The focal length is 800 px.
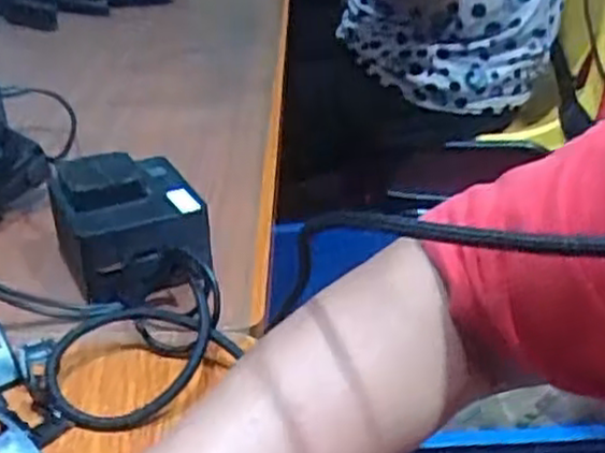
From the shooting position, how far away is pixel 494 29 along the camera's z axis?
1.056 metres

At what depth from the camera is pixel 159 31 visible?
0.937 m

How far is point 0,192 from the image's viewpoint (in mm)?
489

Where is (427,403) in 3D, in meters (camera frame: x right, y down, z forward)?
(0.047, 0.067, 0.298)

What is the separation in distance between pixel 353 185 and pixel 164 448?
897 millimetres

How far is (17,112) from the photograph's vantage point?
628 mm

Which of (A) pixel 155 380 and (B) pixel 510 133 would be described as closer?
(A) pixel 155 380

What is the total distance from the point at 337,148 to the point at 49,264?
682mm

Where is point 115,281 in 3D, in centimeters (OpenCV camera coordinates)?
(-9.9, 3.0, 42.9)

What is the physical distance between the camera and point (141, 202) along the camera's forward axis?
1.453 feet

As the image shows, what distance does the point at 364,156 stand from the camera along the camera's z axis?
112.4 cm

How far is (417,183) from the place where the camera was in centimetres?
114.4

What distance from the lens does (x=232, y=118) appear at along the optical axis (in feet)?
2.250

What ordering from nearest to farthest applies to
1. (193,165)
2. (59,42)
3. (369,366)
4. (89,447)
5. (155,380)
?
(369,366), (89,447), (155,380), (193,165), (59,42)

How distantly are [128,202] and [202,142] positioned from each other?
0.229 meters

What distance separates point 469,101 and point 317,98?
0.684 feet

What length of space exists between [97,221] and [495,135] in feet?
2.630

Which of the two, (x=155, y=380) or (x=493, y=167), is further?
(x=493, y=167)

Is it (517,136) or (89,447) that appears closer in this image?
(89,447)

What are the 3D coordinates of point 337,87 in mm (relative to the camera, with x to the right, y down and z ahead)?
(49, -191, 1115)

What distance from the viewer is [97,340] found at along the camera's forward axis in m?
0.406

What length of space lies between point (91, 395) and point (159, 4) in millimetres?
706

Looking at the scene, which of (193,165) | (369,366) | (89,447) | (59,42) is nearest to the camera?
(369,366)
